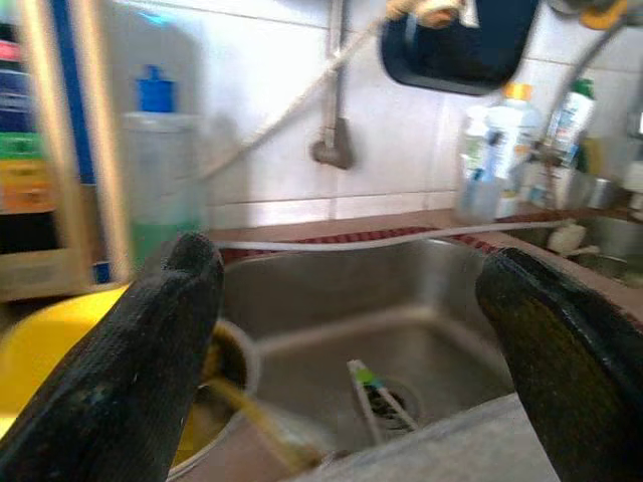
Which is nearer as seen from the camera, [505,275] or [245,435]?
[505,275]

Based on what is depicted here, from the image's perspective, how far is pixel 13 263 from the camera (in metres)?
0.319

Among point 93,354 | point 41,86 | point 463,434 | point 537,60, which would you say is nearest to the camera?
point 93,354

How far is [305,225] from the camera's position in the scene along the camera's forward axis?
0.620m

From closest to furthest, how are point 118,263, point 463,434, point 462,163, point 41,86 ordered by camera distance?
point 463,434
point 41,86
point 118,263
point 462,163

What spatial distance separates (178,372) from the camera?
7.3cm

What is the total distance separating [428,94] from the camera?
0.658 metres

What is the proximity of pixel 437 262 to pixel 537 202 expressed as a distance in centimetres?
34.0

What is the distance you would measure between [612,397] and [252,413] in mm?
211

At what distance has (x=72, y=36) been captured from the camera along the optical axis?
284 millimetres

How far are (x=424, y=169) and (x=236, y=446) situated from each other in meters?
0.571

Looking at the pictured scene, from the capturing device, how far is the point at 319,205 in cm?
63.8

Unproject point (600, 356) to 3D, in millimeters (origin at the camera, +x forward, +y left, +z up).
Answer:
(63, -43, -18)

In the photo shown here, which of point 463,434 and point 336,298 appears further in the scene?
point 336,298

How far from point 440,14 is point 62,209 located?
38.3 centimetres

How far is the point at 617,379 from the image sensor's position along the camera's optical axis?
0.198 ft

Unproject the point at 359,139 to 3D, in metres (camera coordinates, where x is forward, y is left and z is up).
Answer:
(0.628, -0.052, 0.154)

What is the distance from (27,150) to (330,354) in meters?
0.430

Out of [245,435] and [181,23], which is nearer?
[245,435]

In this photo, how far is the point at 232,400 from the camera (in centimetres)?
25.1

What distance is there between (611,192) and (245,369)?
0.889 meters

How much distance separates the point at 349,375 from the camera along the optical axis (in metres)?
0.551

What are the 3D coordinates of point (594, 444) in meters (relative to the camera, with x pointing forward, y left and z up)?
(0.065, -0.043, -0.033)
